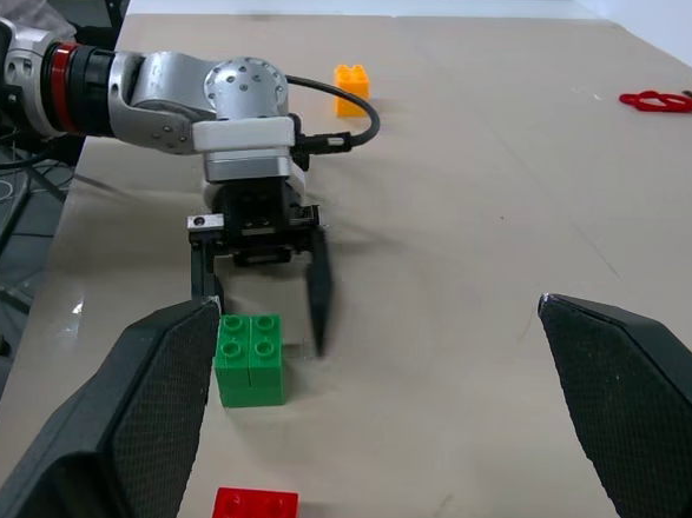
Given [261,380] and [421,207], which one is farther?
[421,207]

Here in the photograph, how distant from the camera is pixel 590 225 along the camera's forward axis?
0.38m

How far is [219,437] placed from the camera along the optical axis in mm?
228

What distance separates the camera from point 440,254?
336mm

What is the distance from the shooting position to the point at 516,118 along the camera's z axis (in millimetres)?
505

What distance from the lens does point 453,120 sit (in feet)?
1.60

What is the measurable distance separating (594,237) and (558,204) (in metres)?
0.04

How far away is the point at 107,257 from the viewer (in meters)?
0.31

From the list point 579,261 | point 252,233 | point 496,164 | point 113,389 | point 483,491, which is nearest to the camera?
point 113,389

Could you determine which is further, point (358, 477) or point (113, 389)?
point (358, 477)

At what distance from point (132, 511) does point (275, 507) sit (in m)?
0.13

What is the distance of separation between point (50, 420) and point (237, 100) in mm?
255

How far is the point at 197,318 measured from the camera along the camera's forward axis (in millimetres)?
87

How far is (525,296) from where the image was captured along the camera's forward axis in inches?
12.31

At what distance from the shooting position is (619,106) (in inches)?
21.72

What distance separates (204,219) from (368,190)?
0.15 m

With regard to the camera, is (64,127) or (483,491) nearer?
(483,491)

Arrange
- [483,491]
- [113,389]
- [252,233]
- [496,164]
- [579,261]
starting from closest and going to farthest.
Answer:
[113,389] < [483,491] < [252,233] < [579,261] < [496,164]

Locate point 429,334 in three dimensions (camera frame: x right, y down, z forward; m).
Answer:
(0.051, 0.046, 0.282)

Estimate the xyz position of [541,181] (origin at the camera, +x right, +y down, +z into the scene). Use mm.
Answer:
(175, -69, 418)

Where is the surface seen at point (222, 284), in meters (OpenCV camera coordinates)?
(-0.081, 0.016, 0.301)

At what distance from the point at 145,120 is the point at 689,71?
0.72m

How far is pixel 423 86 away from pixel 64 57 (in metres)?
0.38
